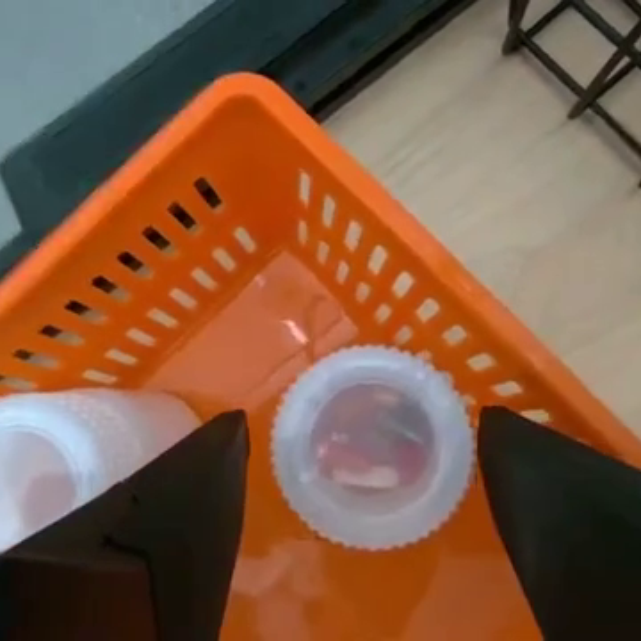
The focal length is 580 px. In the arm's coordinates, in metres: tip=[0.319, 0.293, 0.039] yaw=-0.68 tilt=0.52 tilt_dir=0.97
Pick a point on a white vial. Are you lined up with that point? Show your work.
White vial: at (371, 444)
Spot straight below the gripper: (364, 426)
Error right in the image ≈ 0.001 m
Error up in the image ≈ -0.003 m
Image right, in the arm's axes = (cos(yaw), sin(yaw)) = (cos(-0.68), sin(-0.68)) = (0.778, -0.629)
Image up, in the arm's axes = (-sin(yaw), cos(yaw)) = (0.629, 0.778)
Move = error right * image right + error up * image up = 0.001 * (0.778, -0.629) + (-0.003) * (0.629, 0.778) = (-0.001, -0.003) m
Target = tip + move = (0.319, 0.293) + (-0.001, -0.003) = (0.318, 0.290) m
Distance to move = sqrt((-0.001)^2 + (-0.003)^2) = 0.003 m
Lined up (within 0.02 m)? 0.003 < 0.02, so yes
